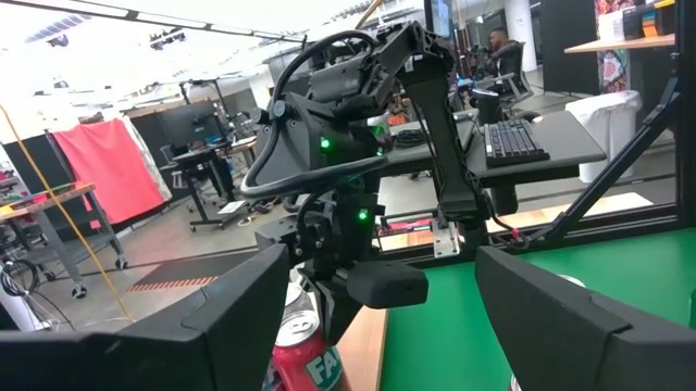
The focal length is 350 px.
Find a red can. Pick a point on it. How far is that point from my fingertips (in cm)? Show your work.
Where the fingertips would meet: pixel (383, 260), depth ~ 11.0 cm
Red can: pixel (306, 358), depth ~ 34.2 cm
Forward = object depth - fingertip depth = 34.2 - 11.0 = 23.2 cm
Right of the fingertips ~ -5.4 cm
Down from the fingertips ~ 13.7 cm
Distance = sqrt(forward**2 + right**2 + down**2) = sqrt(23.2**2 + (-5.4)**2 + 13.7**2) = 27.5 cm
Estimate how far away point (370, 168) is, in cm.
30.2
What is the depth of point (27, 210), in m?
3.087
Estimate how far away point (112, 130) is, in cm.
508.5
